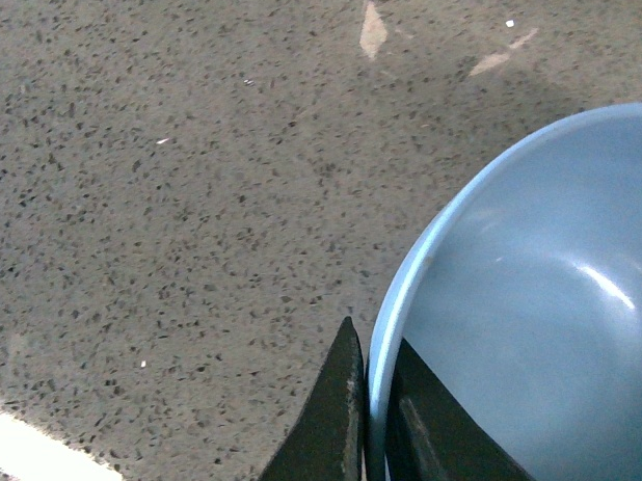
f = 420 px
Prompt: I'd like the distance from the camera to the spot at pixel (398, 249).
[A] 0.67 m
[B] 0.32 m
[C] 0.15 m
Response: [C]

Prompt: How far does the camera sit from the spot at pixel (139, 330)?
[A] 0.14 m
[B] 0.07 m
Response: [A]

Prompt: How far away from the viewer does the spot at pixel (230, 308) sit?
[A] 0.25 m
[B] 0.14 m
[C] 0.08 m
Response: [B]

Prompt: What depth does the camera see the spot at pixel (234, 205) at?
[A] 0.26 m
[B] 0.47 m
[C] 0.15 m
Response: [C]

